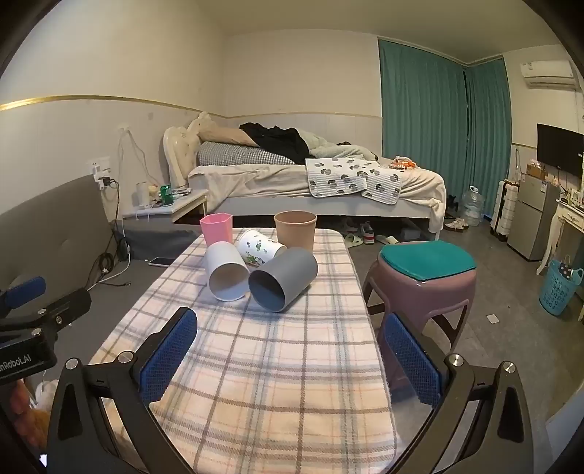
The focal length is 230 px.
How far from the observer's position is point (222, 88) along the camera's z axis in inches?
91.68

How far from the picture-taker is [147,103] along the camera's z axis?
42.83 inches

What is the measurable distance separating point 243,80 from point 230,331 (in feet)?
10.551

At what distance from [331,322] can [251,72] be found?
3.244 meters

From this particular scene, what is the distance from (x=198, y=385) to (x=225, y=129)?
1958 millimetres

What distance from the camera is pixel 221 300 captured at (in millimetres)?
352

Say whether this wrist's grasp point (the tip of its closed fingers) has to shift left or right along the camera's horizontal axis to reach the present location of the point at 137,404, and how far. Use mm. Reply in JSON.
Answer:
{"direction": "left", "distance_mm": 45}

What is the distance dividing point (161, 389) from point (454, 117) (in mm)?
3969

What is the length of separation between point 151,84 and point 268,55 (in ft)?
6.481

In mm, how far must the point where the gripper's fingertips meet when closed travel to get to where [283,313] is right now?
207

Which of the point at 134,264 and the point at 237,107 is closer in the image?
the point at 134,264

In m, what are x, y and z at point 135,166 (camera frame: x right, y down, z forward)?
(-0.992, -0.499, 1.114)

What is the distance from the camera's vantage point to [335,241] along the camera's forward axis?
1.816ft

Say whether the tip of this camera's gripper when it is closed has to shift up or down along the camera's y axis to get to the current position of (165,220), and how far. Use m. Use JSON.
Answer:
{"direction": "up", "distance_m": 0.166}

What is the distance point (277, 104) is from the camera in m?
2.558

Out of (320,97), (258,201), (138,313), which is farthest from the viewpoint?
(320,97)

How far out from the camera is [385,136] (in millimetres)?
2666

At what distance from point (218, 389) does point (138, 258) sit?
37.11 inches

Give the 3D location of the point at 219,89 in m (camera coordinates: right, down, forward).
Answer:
(-0.916, -1.975, 2.245)

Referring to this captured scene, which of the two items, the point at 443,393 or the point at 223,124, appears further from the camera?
the point at 223,124

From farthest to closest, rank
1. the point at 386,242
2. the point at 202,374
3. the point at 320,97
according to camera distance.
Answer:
the point at 320,97 > the point at 386,242 > the point at 202,374

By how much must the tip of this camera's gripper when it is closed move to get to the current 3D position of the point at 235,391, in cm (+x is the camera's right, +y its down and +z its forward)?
(-6.2, 12.4, 7.3)

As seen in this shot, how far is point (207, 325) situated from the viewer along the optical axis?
29.8 centimetres

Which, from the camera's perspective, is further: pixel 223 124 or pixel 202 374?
pixel 223 124

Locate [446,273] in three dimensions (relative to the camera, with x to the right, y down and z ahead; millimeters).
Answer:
(394, 73, 472)

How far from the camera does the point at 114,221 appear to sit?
0.842 m

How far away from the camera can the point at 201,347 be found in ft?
0.848
